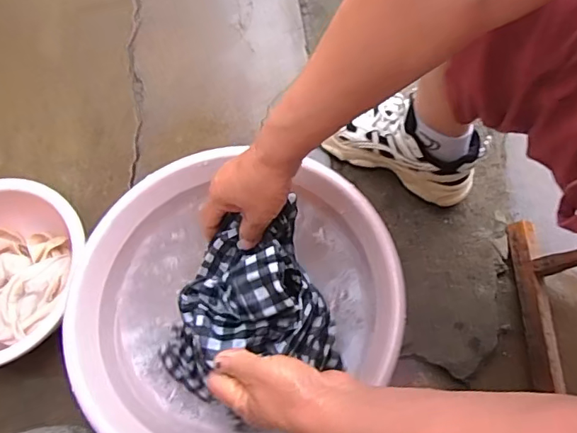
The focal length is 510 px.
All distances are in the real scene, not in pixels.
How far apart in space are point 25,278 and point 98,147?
0.219 metres

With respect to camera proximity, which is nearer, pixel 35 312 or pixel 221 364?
pixel 221 364

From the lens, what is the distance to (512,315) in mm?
682

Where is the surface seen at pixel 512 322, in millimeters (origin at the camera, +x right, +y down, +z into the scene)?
(303, 144, 679)

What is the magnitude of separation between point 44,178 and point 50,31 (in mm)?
260

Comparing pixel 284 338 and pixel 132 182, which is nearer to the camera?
pixel 284 338

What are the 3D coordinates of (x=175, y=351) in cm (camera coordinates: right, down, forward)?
(-12.1, 14.5, 56.0)

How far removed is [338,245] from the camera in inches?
22.55

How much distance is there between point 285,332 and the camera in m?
0.438

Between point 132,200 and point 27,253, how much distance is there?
7.51 inches

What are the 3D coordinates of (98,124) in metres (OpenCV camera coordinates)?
(-0.275, -0.133, 0.757)

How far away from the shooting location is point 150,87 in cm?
75.1

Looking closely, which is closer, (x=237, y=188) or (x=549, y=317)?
(x=237, y=188)

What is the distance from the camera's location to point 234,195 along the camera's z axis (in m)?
0.438

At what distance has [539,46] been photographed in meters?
0.364

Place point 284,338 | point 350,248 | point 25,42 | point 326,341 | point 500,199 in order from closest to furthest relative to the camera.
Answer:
point 284,338, point 326,341, point 350,248, point 500,199, point 25,42

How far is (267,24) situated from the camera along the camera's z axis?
2.536ft

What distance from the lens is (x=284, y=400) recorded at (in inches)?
13.93

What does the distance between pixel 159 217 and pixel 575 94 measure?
0.437 m

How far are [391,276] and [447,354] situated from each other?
0.221 metres

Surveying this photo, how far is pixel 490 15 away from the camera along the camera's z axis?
0.281 meters

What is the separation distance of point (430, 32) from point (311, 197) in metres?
0.304

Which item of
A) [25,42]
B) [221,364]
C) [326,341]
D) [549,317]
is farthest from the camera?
[25,42]
